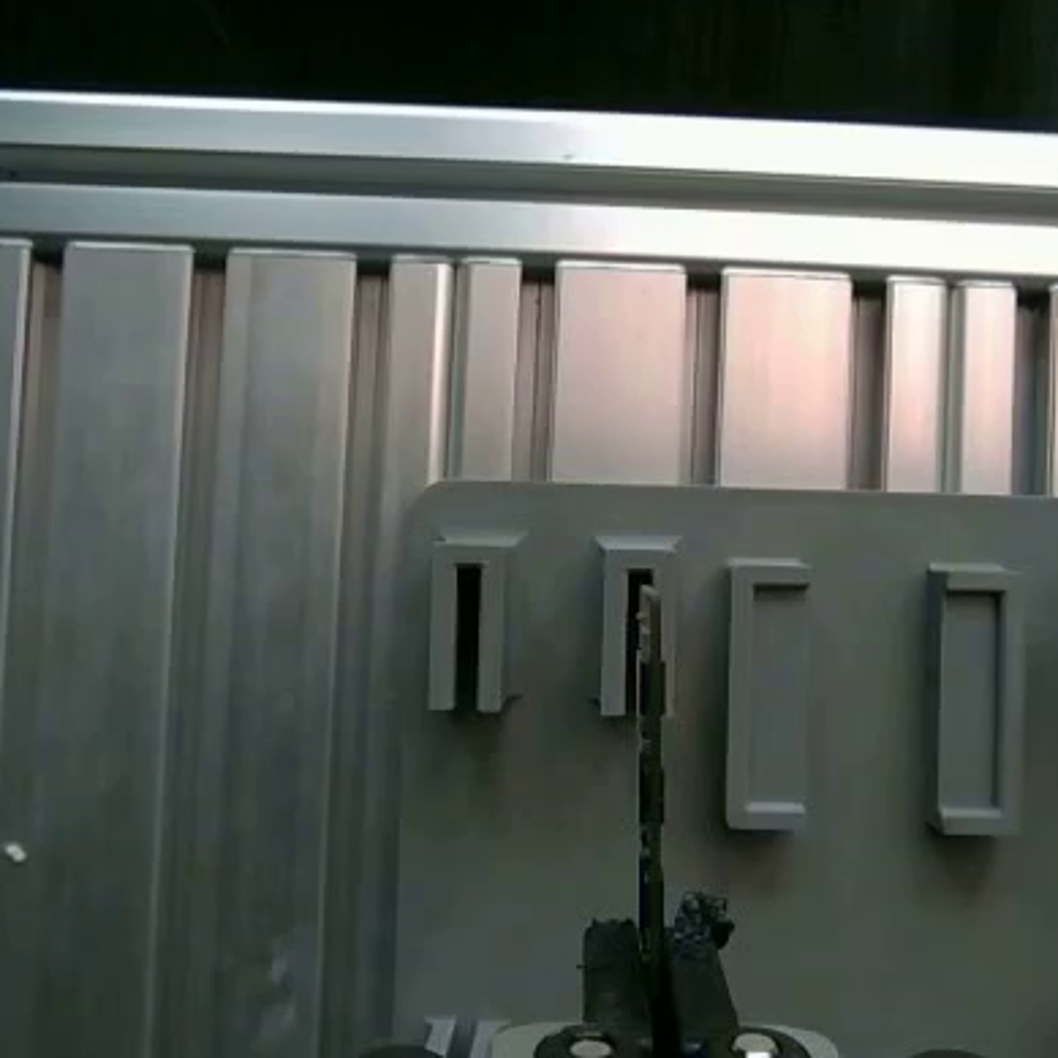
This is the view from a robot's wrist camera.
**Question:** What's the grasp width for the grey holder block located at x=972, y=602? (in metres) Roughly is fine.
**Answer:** 0.02 metres

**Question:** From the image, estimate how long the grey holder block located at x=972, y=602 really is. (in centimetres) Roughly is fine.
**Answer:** 6 centimetres

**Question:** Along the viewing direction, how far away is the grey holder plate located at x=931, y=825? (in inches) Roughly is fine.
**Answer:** 10 inches

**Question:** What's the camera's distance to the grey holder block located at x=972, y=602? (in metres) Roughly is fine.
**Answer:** 0.24 metres

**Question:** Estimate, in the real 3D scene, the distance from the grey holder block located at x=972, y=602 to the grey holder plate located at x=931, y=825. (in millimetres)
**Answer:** 52 millimetres

